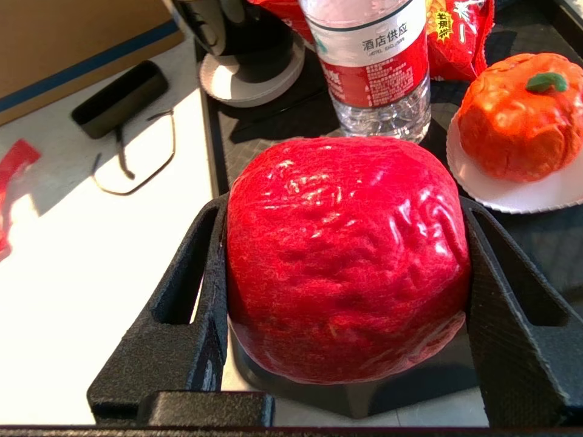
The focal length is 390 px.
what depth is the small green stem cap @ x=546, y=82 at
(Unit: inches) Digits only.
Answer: 8.5
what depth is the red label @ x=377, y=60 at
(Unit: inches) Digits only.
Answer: 8.6
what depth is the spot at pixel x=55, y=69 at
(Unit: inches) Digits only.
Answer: 17.9
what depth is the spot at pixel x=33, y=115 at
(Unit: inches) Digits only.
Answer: 19.3
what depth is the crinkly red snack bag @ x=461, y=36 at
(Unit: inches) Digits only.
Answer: 11.4
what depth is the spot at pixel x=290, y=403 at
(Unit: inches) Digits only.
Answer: 10.0
